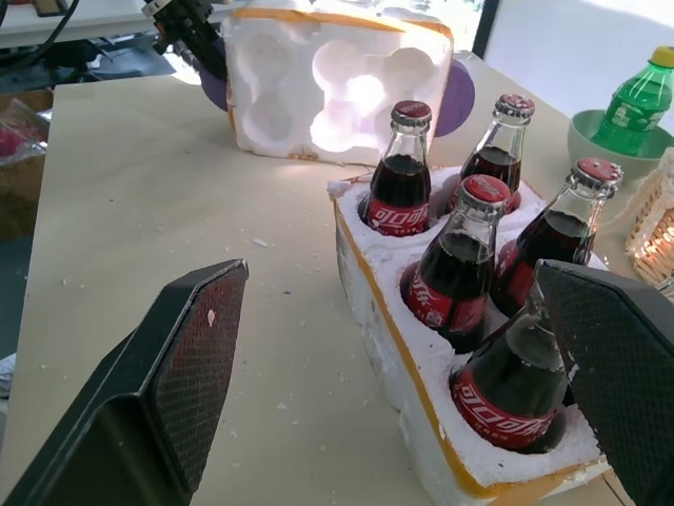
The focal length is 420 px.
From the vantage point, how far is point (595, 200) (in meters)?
0.237

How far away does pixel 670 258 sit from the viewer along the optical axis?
0.387 m

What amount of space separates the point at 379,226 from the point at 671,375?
0.255 meters

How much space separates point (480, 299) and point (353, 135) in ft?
1.075

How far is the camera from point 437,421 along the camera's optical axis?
0.210 meters

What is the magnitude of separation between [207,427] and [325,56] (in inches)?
17.98

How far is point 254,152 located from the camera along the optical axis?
1.874 ft

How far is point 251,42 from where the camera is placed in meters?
0.444

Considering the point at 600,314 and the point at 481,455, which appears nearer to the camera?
the point at 600,314

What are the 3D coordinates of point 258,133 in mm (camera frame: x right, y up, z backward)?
(-91, 150, -523)

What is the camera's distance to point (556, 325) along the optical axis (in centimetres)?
9.3

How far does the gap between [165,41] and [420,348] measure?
46.8cm

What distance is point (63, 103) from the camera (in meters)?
0.650

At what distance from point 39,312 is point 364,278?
0.297 metres

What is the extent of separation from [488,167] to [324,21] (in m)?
0.237

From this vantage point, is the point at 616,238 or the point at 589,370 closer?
the point at 589,370

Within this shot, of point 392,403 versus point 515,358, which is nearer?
point 515,358

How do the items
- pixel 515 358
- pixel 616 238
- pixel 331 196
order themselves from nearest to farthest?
pixel 515 358, pixel 331 196, pixel 616 238

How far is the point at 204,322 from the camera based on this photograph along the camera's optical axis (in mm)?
74

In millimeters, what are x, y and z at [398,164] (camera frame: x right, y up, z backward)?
(48, 62, -294)

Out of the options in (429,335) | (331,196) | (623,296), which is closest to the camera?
(623,296)

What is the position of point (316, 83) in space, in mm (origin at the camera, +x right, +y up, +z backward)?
(-17, 194, -478)

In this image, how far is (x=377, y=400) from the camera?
31.9 cm
